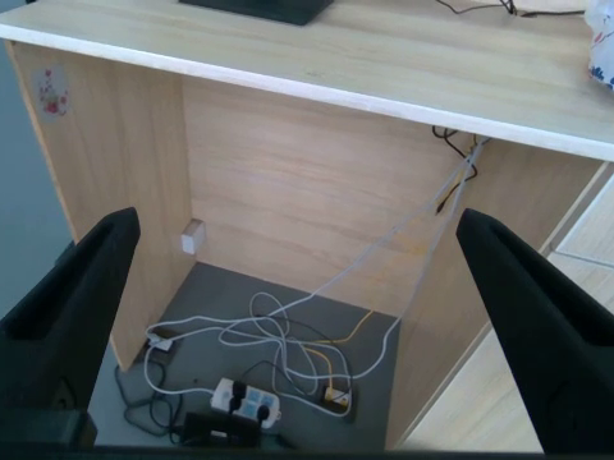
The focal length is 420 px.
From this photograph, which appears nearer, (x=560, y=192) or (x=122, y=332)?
(x=560, y=192)

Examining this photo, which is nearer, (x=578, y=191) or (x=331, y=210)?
(x=578, y=191)

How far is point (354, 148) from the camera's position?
3.361 ft

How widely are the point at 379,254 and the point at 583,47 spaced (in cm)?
69.0

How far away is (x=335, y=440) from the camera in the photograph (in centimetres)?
110.4

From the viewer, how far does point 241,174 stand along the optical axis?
44.94 inches

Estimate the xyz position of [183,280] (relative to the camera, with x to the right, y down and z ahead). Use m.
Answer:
(-0.406, 0.166, 1.363)

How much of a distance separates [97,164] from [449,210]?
80.6 centimetres

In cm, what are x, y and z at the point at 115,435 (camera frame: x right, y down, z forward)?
(-49.1, 52.9, 103.8)

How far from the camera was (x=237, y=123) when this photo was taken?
1.038 meters

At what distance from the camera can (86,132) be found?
73.6 cm

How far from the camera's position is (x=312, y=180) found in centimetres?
110.8

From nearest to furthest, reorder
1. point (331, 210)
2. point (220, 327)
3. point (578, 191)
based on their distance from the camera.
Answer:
point (578, 191) → point (331, 210) → point (220, 327)

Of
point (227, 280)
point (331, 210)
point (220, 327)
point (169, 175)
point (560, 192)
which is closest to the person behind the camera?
point (560, 192)

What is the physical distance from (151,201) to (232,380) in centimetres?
53.4

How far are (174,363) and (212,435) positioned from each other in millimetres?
244

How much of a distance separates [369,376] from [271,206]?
0.561 metres

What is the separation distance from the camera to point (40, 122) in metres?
0.628

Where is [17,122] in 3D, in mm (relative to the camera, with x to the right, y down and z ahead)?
(-1390, -521, 1914)

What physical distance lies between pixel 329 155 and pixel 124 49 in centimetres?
61.9

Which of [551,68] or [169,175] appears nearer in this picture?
[551,68]

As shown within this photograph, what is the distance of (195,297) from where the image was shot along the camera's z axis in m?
1.339

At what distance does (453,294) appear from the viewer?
0.873 meters
